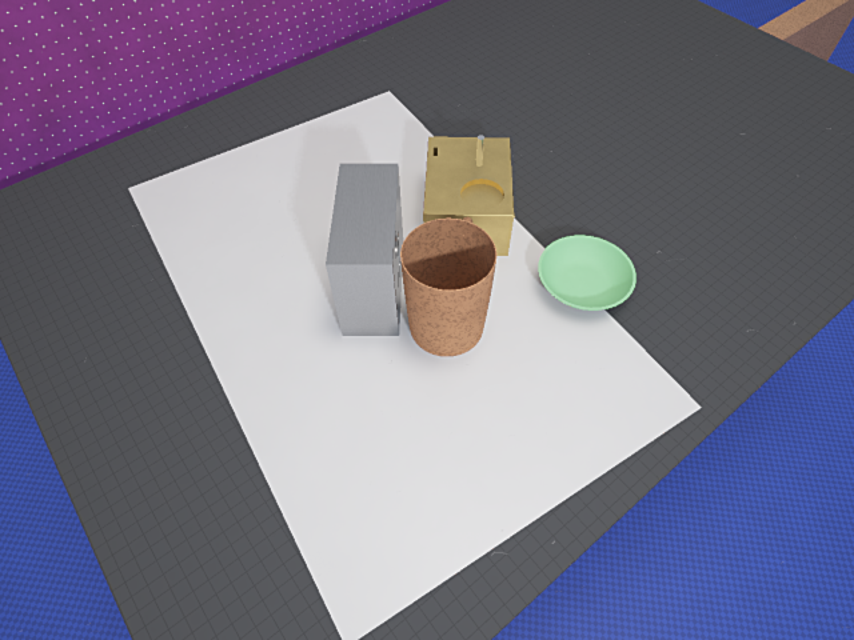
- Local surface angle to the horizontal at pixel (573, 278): 0 degrees
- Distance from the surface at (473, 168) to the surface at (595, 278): 7in
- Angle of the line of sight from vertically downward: 35 degrees
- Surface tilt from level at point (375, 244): 0 degrees
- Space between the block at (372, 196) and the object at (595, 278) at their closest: 6in
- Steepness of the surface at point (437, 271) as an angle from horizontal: 88 degrees
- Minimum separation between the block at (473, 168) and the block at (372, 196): 1in
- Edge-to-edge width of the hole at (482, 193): 2in
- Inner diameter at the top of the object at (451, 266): 3in
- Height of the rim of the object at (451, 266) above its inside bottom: 4in
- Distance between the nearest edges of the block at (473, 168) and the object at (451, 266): 1in
